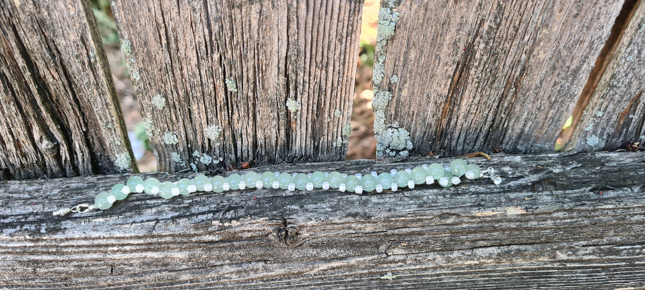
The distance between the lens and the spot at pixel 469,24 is 17.4 centimetres.
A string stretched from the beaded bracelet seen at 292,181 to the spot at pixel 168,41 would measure 7.6 centimetres.
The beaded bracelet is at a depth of 19.1 centimetres.
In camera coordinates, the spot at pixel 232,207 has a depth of 18.3 centimetres.
